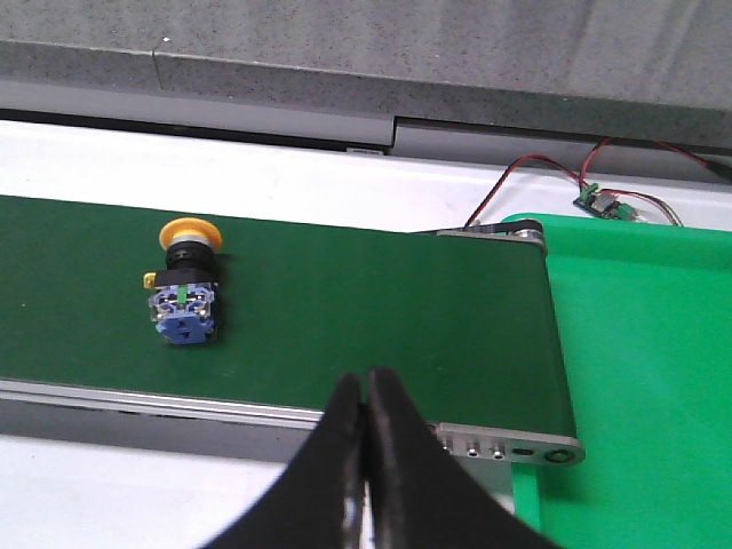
Which object has the greater depth, point (661, 289) or the button at (184, 295)? Reply in plain English.
Between point (661, 289) and the button at (184, 295), the one lying at greater depth is point (661, 289).
How far away from the viewer does point (361, 177) sit? Reply in plain English.
Looking through the camera, point (361, 177) is about 55.4 cm away.
What is the distance between point (436, 81) and point (361, 177), measured point to point? Reply in plain English.
Going straight from point (436, 81) to point (361, 177) covers 11.4 cm.
How far from the camera would you say point (394, 167) is? Reply in plain English.
Point (394, 167) appears at a camera distance of 56.8 cm.
depth from camera for point (717, 68)
Reply in plain English.
Point (717, 68) appears at a camera distance of 54.8 cm.
